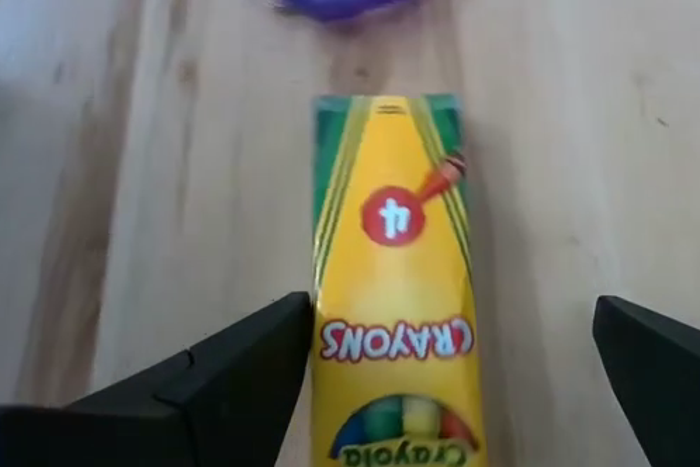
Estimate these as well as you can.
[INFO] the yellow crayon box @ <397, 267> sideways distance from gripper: 13 millimeters left
